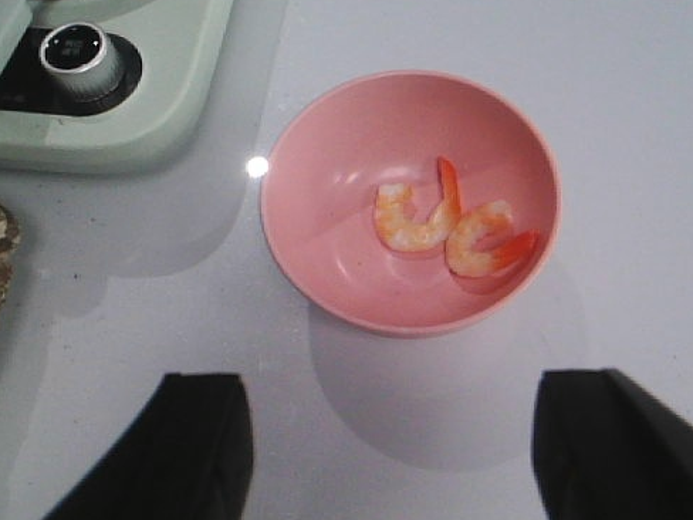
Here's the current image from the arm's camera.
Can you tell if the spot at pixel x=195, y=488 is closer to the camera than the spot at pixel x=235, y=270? yes
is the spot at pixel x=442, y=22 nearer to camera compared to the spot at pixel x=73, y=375 no
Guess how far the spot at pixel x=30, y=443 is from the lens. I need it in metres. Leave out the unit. 0.340
